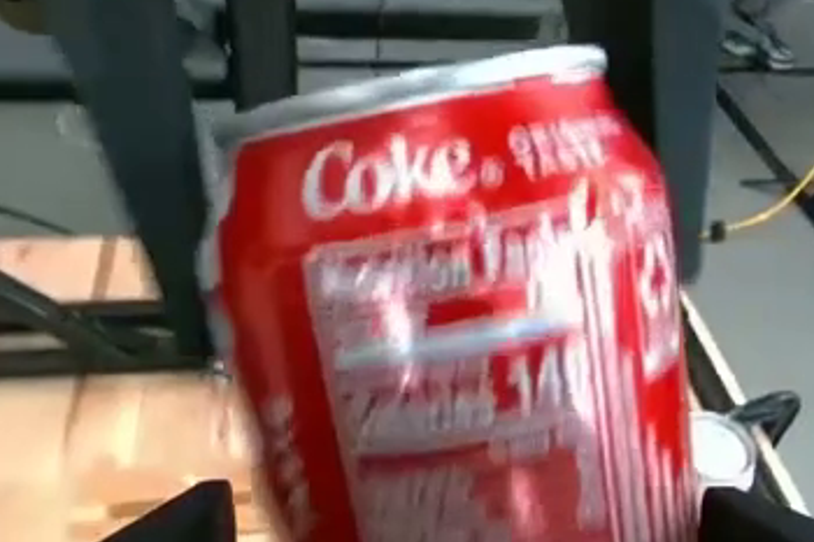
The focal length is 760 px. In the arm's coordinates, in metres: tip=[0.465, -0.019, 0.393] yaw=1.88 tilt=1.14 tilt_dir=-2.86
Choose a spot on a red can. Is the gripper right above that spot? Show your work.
Red can: pixel (438, 257)
Spot straight below the gripper: (487, 510)
Offset right in the image ≈ -0.011 m
Offset up in the image ≈ 0.007 m
Image right, in the arm's axes = (cos(yaw), sin(yaw)) = (cos(1.88), sin(1.88)) = (-0.304, 0.953)
Image up, in the arm's axes = (-sin(yaw), cos(yaw)) = (-0.953, -0.304)
Move = offset right * image right + offset up * image up = -0.011 * (-0.304, 0.953) + 0.007 * (-0.953, -0.304) = (-0.003, -0.013) m
Goal = tip + move = (0.465, -0.019) + (-0.003, -0.013) = (0.462, -0.032) m
Length of the move = sqrt((-0.003)^2 + (-0.013)^2) = 0.013 m
Lined up (within 0.02 m)? 0.013 < 0.02, so yes
